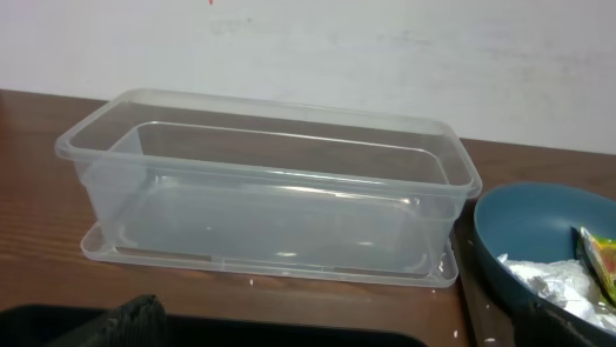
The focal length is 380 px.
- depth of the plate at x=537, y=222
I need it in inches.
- 16.1 in
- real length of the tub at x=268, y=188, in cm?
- 30.1 cm
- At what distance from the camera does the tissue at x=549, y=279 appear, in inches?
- 12.0 in
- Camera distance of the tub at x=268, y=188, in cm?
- 30.7 cm
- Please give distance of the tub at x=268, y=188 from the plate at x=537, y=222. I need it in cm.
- 29.2 cm
